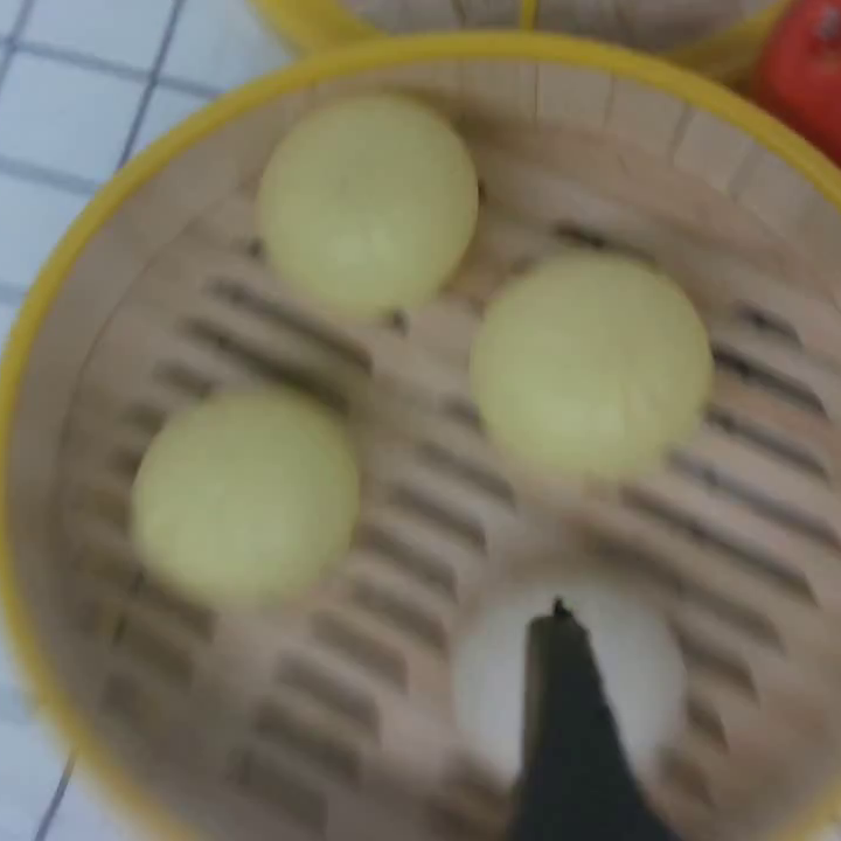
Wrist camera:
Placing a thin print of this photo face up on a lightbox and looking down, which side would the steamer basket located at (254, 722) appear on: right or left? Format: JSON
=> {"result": "left"}
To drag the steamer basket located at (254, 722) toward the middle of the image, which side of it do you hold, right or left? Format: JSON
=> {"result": "right"}
